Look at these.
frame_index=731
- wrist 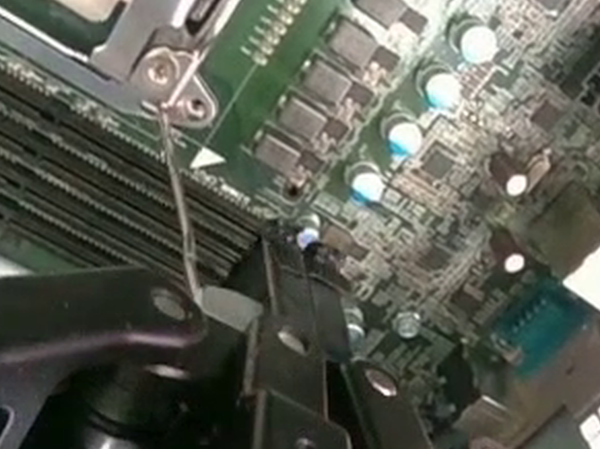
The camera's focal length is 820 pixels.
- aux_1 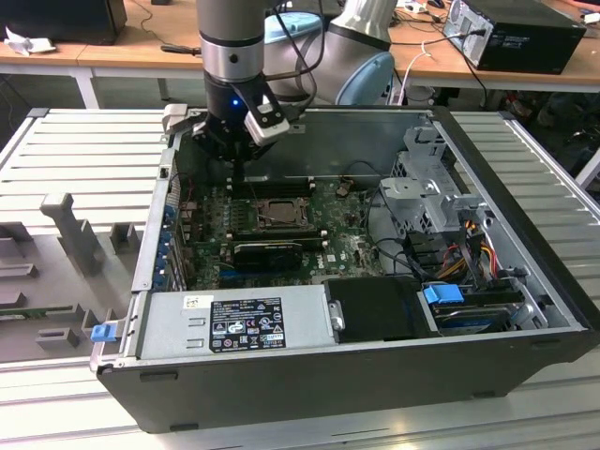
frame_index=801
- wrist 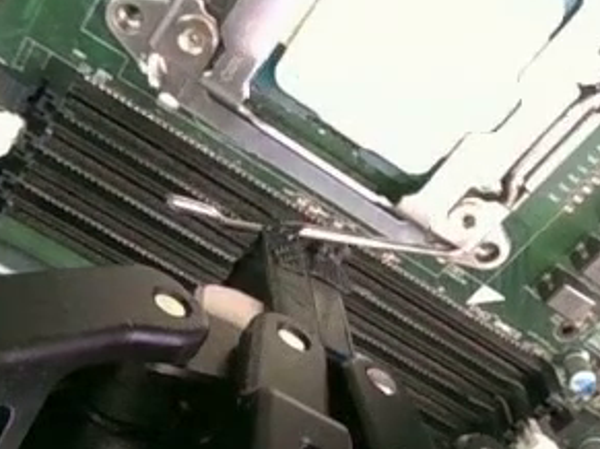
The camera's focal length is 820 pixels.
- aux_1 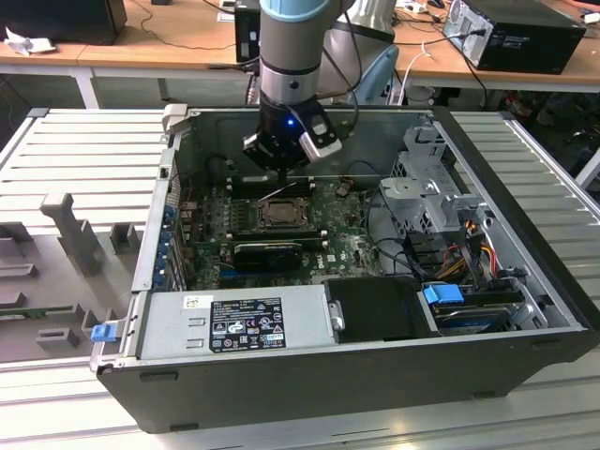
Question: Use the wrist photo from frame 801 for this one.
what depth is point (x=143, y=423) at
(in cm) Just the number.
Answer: 10.6

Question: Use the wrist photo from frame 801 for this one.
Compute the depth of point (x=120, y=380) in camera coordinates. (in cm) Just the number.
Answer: 10.3

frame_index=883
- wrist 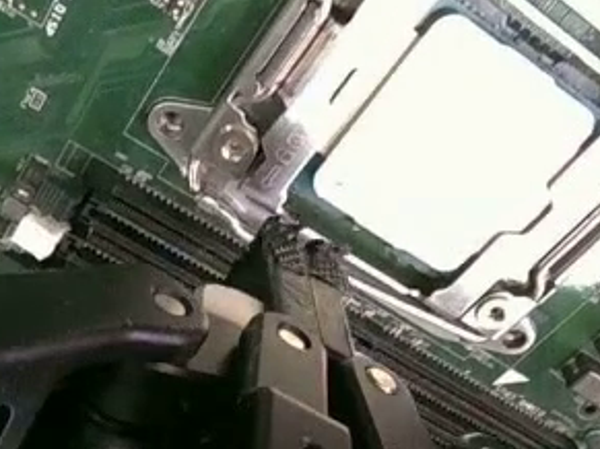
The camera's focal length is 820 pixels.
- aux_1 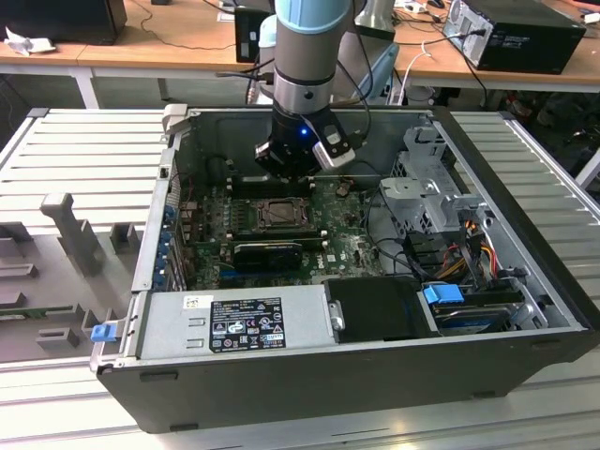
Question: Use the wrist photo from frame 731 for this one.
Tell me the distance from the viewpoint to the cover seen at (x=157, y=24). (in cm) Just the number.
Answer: 18.6

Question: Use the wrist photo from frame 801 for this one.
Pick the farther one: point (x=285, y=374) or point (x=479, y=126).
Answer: point (x=479, y=126)

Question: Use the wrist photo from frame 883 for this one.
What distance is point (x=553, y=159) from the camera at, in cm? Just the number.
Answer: 16.6

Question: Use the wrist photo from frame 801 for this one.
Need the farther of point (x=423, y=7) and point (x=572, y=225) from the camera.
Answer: point (x=572, y=225)

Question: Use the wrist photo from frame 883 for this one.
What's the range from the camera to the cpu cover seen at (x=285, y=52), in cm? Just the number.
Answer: 15.5

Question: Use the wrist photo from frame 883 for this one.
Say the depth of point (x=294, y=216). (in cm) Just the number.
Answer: 17.3

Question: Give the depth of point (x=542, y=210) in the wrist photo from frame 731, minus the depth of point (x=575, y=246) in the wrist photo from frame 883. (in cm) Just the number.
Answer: 4.1

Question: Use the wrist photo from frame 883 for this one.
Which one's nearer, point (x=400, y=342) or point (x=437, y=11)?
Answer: point (x=437, y=11)

